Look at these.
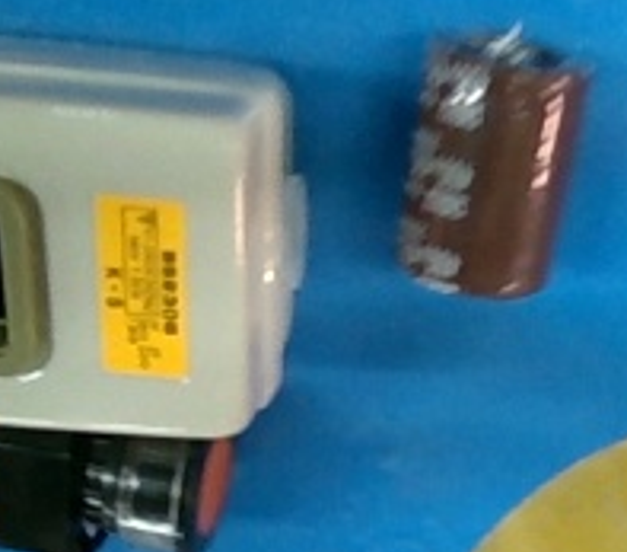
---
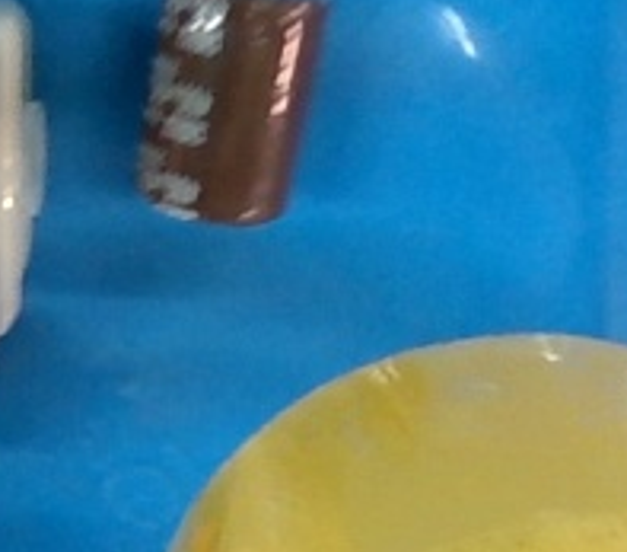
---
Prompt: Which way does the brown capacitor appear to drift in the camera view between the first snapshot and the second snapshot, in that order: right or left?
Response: left

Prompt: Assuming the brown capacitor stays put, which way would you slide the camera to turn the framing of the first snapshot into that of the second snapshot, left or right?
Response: right

